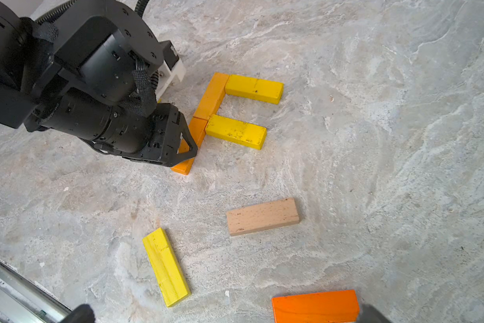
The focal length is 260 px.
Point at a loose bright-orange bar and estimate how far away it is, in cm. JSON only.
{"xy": [314, 308], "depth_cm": 28.9}
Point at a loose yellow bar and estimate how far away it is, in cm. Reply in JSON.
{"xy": [166, 265], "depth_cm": 33.6}
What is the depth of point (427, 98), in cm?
37.6
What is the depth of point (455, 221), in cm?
30.6
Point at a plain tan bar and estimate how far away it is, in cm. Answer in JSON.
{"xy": [262, 216], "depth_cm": 34.0}
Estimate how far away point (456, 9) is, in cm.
43.0
